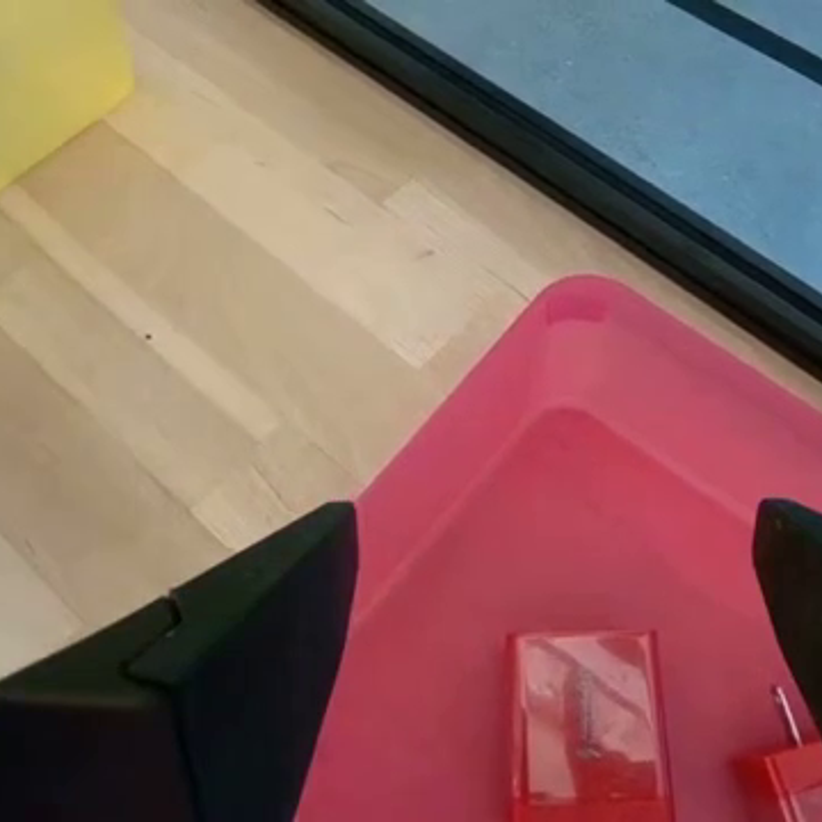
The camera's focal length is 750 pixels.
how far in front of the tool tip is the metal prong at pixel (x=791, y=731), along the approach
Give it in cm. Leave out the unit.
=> 8.8
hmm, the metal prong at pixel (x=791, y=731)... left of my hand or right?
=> right
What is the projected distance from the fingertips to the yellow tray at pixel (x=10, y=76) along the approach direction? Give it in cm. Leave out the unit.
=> 21.6
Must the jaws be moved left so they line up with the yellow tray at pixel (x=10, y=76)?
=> Yep
